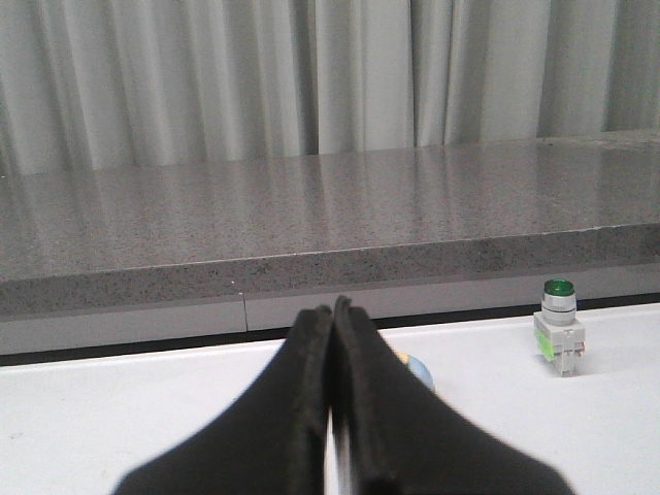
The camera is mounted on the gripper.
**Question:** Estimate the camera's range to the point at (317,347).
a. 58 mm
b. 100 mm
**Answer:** b.

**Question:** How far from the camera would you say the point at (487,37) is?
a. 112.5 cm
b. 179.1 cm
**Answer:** a.

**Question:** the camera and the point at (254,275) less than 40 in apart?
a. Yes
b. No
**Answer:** a.

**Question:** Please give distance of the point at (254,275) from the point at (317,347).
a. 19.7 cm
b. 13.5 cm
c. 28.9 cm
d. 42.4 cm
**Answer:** d.

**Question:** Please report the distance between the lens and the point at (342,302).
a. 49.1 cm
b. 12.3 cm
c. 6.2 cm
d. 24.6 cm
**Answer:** b.

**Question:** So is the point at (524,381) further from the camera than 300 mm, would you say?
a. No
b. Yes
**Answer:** b.

